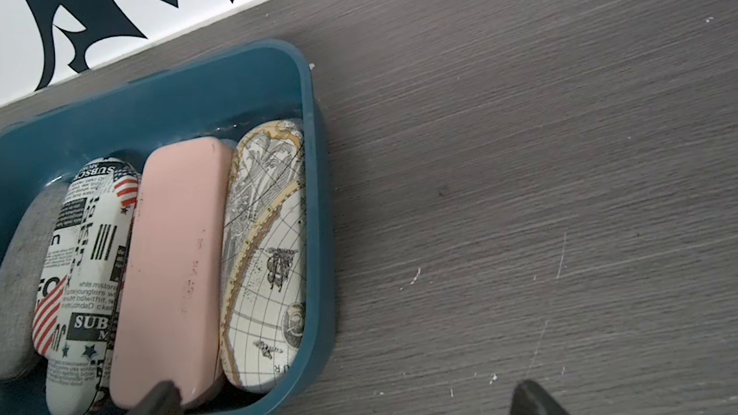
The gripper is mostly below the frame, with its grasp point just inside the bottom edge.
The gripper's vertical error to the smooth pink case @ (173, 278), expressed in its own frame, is 0.099 m down.
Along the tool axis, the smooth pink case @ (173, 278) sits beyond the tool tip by 0.149 m.
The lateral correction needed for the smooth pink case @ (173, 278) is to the left.
